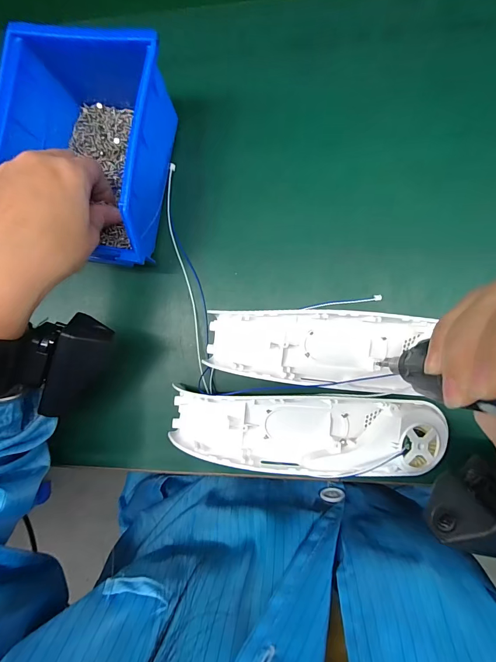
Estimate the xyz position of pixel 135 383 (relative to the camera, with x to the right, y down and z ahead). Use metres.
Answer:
(-0.096, 0.045, 0.283)

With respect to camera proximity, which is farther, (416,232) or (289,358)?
(416,232)

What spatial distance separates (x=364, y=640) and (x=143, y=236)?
26.7 centimetres

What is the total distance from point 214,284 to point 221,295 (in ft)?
0.037

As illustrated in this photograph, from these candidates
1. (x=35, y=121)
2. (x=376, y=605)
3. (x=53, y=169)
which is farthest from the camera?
(x=35, y=121)

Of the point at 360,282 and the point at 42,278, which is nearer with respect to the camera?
the point at 42,278

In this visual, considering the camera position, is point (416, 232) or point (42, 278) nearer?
point (42, 278)

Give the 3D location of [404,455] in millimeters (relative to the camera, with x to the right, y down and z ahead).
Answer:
(103, 82, 219)

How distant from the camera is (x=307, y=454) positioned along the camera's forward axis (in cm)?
22.6

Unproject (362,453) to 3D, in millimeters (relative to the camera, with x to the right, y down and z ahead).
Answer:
(75, 81, 220)

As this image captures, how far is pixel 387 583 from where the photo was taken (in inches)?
7.06

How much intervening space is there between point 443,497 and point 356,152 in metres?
0.246

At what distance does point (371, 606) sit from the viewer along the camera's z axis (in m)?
0.168

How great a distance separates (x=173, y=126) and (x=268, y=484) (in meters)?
0.307

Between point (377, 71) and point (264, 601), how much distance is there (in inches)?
14.59

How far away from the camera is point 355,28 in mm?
269

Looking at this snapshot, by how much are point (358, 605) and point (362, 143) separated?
303 mm

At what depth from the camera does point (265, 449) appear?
0.749 ft

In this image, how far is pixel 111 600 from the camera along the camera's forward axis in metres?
0.174

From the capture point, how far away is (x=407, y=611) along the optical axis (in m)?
0.167

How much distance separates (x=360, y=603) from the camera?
16.9 centimetres

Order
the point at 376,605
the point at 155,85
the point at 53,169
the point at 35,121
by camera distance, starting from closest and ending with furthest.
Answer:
the point at 376,605 < the point at 53,169 < the point at 155,85 < the point at 35,121

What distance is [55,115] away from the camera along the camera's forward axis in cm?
26.1
